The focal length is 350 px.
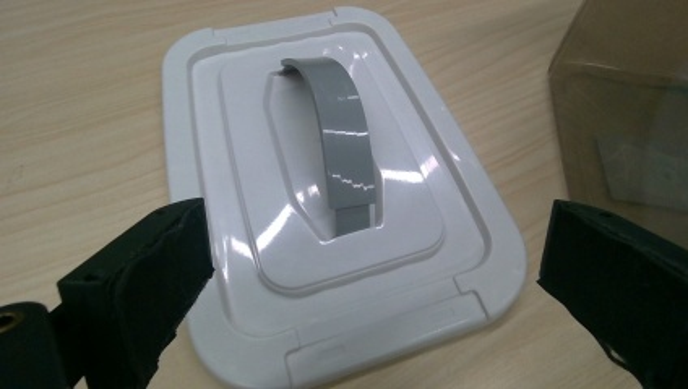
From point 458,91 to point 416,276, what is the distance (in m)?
0.14

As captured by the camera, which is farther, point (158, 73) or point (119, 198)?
point (158, 73)

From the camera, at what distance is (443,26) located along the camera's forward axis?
0.932ft

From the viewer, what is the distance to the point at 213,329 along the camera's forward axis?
0.15 meters

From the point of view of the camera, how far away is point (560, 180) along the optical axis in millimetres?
214

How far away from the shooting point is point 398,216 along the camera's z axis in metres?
0.19

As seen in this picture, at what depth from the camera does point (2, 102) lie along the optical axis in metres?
0.23

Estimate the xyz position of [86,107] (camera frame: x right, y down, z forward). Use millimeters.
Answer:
(-169, -57, 230)

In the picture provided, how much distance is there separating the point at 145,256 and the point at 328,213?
4.81 inches

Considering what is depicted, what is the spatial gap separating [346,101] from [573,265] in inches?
4.90

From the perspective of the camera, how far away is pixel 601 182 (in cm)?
21.0

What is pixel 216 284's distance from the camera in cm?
16.4

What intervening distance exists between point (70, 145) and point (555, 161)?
302mm

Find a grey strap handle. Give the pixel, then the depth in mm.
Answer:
[344, 149], 169 mm

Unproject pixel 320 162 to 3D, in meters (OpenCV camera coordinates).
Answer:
(-0.014, -0.018, 0.201)

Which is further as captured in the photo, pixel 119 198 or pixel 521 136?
pixel 521 136

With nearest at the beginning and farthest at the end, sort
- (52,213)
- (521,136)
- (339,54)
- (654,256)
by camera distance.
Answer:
(654,256) → (52,213) → (521,136) → (339,54)

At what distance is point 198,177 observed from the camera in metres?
0.19
